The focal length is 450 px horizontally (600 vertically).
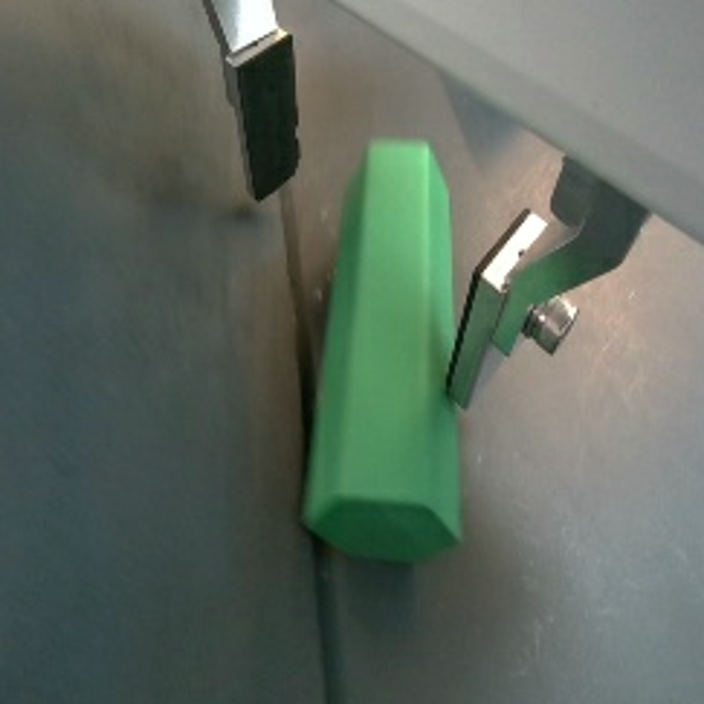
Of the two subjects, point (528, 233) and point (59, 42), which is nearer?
point (528, 233)

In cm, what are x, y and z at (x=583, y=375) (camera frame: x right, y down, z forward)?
(8.2, 0.6, 16.1)

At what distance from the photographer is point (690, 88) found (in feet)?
0.180

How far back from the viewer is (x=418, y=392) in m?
0.118

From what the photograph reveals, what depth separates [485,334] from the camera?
0.116 meters

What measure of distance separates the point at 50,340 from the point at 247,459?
0.052 meters

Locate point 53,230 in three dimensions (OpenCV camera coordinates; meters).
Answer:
(-0.073, -0.022, 0.108)

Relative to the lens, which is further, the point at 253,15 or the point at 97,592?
the point at 253,15

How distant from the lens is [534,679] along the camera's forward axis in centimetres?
12.1

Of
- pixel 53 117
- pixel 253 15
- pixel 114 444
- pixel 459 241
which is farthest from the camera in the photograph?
pixel 459 241

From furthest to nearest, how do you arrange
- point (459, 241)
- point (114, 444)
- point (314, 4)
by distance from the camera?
point (314, 4)
point (459, 241)
point (114, 444)

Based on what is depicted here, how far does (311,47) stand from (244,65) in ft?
0.423

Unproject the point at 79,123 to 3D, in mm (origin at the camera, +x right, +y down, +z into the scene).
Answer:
(-79, -50, 127)

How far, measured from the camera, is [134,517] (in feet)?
0.313

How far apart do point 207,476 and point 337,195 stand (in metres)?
0.124

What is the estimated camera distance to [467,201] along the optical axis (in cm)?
20.1

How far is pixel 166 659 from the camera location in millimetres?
89

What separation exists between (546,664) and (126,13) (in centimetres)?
21.3

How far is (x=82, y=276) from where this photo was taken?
0.109 meters

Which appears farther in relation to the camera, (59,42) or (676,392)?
(676,392)

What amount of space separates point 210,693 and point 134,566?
2.5 centimetres

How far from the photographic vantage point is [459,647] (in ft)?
0.409

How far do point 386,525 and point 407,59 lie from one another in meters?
0.208
